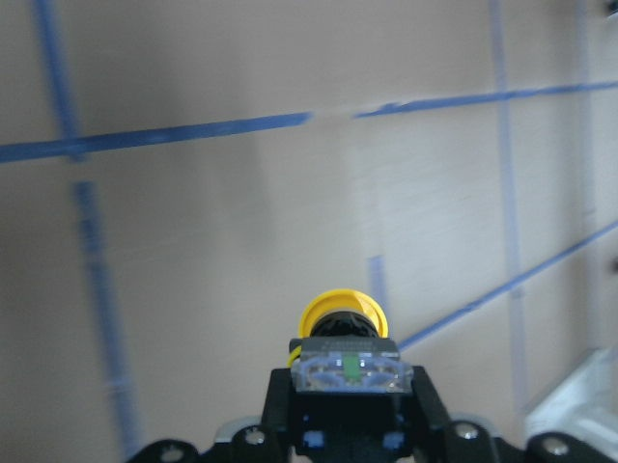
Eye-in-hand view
Is the point at column 111, row 444 or the point at column 323, row 335 the nearer one? -> the point at column 323, row 335
Would you say the point at column 360, row 390 or the point at column 116, row 360 is farther from the camera? -> the point at column 116, row 360
Tell me how far into the scene the point at column 551, row 68 sits, measured from the camera. A rough figure will do. -> around 64cm
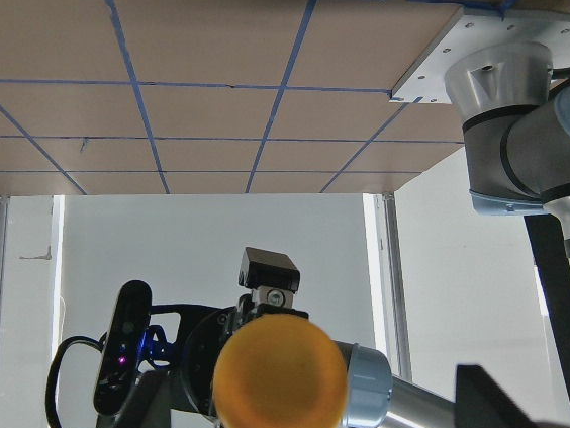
Is the point at column 485, row 20 or the point at column 443, row 155 the nearer one? -> the point at column 485, row 20
Would you say the point at column 309, row 329 or the point at column 568, row 158 is farther from the camera? -> the point at column 568, row 158
Tell me how far into the scene the point at column 32, row 279 sits, measured from the camera. A rough figure will do. -> around 238cm
